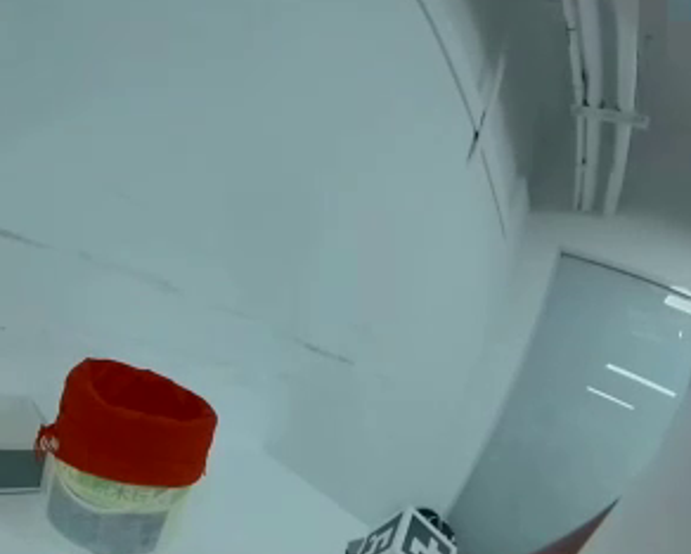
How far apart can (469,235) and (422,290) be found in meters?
0.48

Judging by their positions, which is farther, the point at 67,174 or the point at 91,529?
the point at 67,174

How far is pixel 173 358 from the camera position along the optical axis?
0.58m

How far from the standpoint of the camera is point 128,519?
24.9 centimetres

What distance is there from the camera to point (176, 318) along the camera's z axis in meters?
0.58

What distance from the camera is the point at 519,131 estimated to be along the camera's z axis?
2140mm

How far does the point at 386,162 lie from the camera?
1.05m

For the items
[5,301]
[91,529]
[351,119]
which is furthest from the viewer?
[351,119]

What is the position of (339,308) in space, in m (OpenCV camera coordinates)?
(-0.014, 0.084, 0.980)

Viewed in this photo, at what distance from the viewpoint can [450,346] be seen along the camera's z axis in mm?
1840

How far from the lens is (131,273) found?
50.5cm

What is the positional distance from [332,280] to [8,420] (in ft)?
2.50

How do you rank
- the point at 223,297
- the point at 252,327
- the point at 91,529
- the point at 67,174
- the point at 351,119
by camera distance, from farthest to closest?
the point at 351,119 > the point at 252,327 > the point at 223,297 > the point at 67,174 > the point at 91,529

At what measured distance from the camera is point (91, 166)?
1.438 ft

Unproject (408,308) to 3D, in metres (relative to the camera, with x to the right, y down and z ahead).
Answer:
(0.225, 0.109, 1.327)

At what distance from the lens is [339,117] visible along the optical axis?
85.7cm

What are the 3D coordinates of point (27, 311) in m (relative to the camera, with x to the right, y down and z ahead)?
(-0.429, 0.017, 0.374)

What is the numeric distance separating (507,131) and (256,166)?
1.71 m

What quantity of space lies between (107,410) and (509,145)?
2.24m

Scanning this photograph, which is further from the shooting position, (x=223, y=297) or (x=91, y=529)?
(x=223, y=297)

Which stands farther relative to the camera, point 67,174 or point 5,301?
point 67,174

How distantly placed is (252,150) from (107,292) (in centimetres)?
36.9

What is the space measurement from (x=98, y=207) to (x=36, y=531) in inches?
17.48
